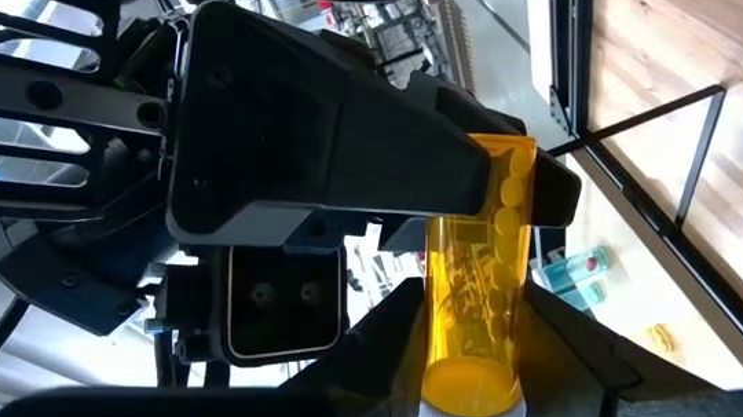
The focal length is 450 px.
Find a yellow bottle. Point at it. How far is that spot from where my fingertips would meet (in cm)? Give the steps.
Where the fingertips would meet: pixel (476, 300), depth: about 11.0 cm
Yellow bottle: pixel (474, 410), depth: about 9.6 cm
Ahead = object depth - fingertip depth = 9.6 - 11.0 = -1.4 cm
Right of the fingertips: about -0.2 cm
Down from the fingertips: about 2.2 cm
Total distance = sqrt(ahead^2 + right^2 + down^2) = sqrt((-1.4)^2 + (-0.2)^2 + 2.2^2) = 2.6 cm
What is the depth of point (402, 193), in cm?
9.7
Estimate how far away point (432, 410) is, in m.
0.096
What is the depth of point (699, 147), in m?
0.434
